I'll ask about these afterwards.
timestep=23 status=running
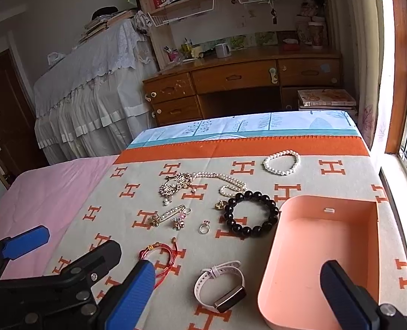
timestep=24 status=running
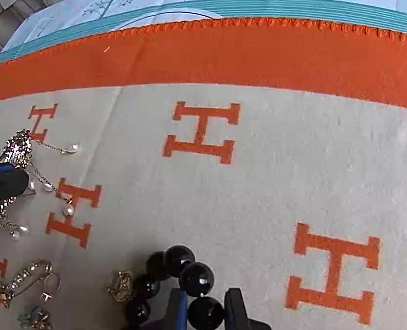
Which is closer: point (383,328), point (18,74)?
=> Point (383,328).
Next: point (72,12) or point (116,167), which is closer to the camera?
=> Point (116,167).
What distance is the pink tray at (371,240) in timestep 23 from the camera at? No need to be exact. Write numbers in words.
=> Nine inches.
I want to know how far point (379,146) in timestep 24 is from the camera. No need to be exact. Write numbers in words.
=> Six inches.
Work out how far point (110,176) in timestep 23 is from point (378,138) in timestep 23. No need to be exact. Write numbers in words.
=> Thirty-six inches.
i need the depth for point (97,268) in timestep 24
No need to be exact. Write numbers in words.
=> Seven inches.
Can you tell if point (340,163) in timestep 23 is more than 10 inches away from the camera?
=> Yes.
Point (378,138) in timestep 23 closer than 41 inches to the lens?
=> Yes.
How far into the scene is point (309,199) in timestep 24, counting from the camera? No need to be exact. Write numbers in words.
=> Six inches.
